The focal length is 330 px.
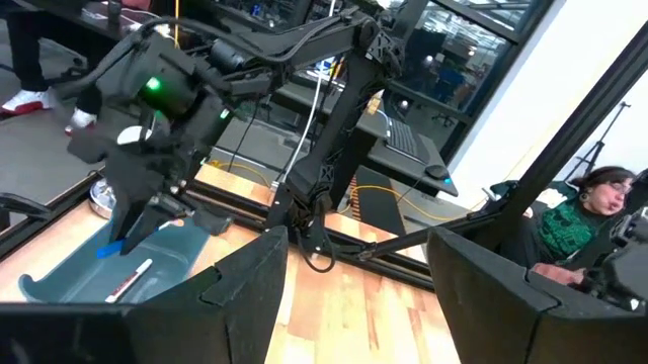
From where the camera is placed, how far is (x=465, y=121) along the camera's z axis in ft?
9.973

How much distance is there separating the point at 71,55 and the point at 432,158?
2.828 m

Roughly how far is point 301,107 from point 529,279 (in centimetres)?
104.2

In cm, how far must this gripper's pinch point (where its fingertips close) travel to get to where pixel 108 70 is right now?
31.7

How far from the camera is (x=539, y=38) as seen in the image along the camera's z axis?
2.464m

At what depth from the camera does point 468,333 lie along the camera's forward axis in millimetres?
79

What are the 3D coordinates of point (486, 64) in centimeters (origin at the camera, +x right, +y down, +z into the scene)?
(140.8, -106.8, 286.9)

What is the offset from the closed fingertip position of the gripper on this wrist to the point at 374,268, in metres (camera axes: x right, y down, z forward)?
(0.090, 0.157, 0.583)

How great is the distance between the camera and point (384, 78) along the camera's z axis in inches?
21.15

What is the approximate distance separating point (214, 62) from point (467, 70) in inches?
120.40

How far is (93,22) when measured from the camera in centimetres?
148.9

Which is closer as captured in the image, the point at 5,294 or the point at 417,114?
the point at 5,294

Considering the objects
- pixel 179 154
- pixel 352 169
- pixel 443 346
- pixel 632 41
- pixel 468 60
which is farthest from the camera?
pixel 468 60

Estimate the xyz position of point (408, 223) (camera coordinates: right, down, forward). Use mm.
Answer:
(611, 291, 2455)

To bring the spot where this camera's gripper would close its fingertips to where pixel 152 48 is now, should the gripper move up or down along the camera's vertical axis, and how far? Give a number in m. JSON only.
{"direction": "up", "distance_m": 0.146}

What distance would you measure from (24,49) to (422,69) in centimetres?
284.6

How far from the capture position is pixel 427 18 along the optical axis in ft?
9.366

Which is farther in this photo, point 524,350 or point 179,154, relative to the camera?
point 179,154

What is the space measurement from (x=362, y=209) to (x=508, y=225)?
1.687 metres

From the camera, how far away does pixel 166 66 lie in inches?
12.18

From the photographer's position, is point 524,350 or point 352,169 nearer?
point 524,350

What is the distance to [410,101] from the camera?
10.354 ft

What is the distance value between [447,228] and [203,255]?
459 mm

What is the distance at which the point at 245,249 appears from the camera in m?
0.085

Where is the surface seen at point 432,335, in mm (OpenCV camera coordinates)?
(199, 283, 612)

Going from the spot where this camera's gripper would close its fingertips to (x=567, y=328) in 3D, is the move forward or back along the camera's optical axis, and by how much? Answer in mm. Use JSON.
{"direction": "back", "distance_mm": 59}

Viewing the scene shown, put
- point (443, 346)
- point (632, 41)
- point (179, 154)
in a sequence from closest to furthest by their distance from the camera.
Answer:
1. point (179, 154)
2. point (632, 41)
3. point (443, 346)
